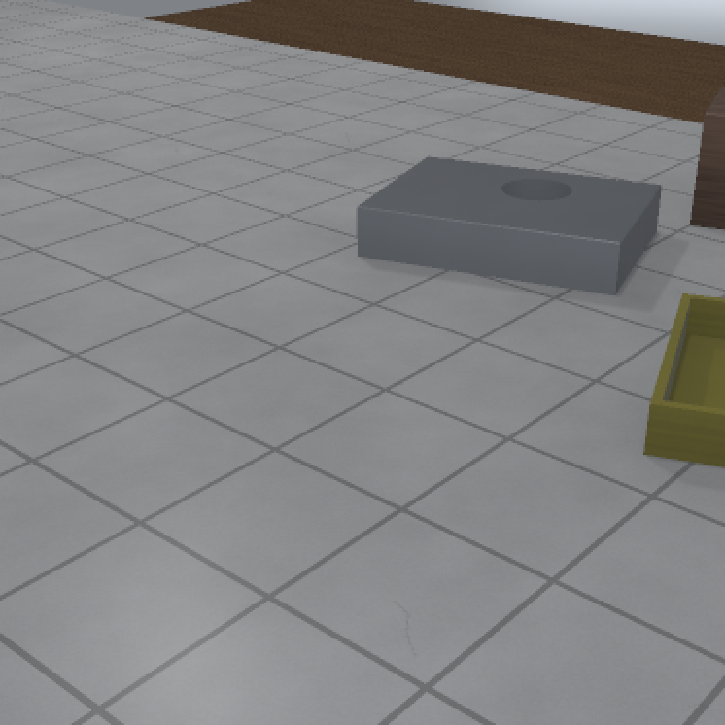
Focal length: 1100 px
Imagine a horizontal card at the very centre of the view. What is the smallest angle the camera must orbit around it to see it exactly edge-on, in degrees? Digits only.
26

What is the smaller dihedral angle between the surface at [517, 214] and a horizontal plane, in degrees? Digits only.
0

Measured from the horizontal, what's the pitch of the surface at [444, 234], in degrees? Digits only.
90

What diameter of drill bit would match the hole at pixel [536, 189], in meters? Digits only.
0.03

